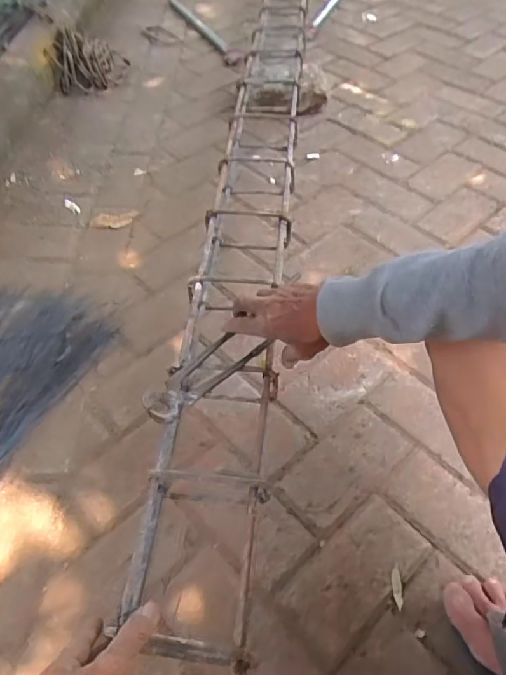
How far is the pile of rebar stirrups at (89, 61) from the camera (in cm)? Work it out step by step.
Opposite edges: (51, 61), (130, 61)
Actual size: about 19.7 cm
Apparent size = 130 - 51 = 79 px
Focal length: about 490 px
Distance = focal length * actual size / apparent size = 490 * 19.7 / 79 = 122.2 cm
